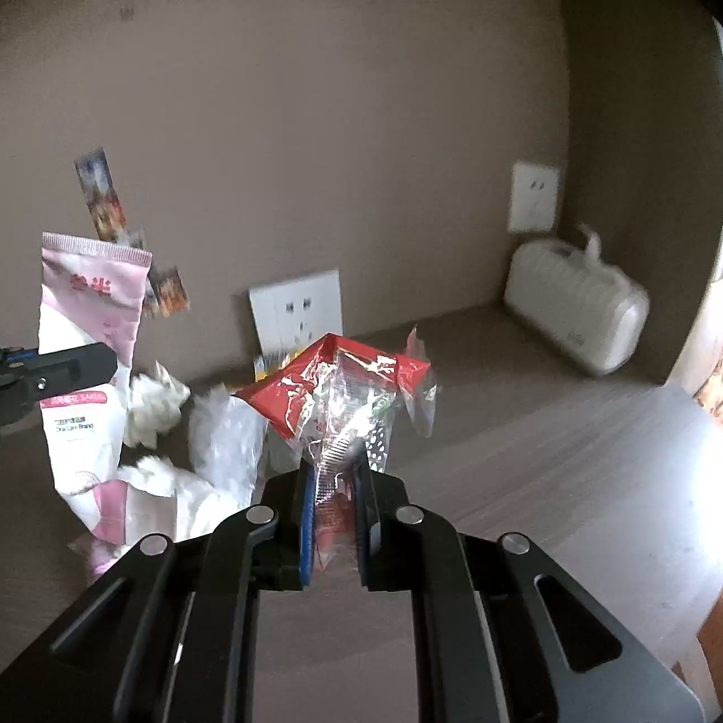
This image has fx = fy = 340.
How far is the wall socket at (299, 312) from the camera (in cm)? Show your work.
Actual size ~ 8.3 cm
Opposite edges: (255, 323), (340, 304)
Size in pixels = sqrt((340 - 255)**2 + (323 - 304)**2) = 87 px
Depth = focal length * actual size / size in pixels = 340 * 8.3 / 87 = 32.4 cm
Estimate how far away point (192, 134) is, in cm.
20.3
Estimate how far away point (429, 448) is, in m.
0.25
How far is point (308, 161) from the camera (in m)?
0.25
